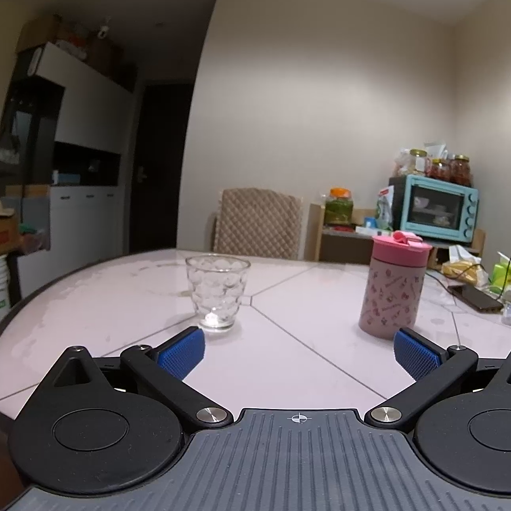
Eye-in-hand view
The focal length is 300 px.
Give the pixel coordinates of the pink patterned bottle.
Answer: [393, 297]
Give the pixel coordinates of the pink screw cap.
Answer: [402, 245]
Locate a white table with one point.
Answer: [318, 313]
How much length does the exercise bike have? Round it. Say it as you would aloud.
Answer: no exercise bike in this image
